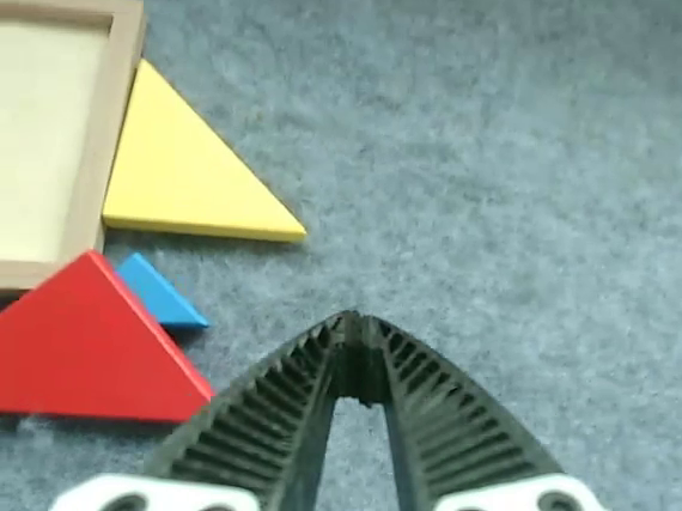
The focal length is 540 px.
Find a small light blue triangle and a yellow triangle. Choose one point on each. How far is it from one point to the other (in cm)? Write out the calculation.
Small light blue triangle: pixel (165, 304), depth ≈ 17.4 cm
Yellow triangle: pixel (180, 181), depth ≈ 19.2 cm
Gap in the image plane ≈ 4.1 cm
Depth gap = 19.2 - 17.4 = 1.8 cm
Distance = sqrt(gap in the image plane^2 + depth gap^2) = sqrt(4.1^2 + 1.8^2) = 4.5 cm
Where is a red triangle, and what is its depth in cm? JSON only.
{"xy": [86, 352], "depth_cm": 15.7}
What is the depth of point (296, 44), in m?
0.238
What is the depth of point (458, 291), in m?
0.209
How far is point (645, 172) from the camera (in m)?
0.254
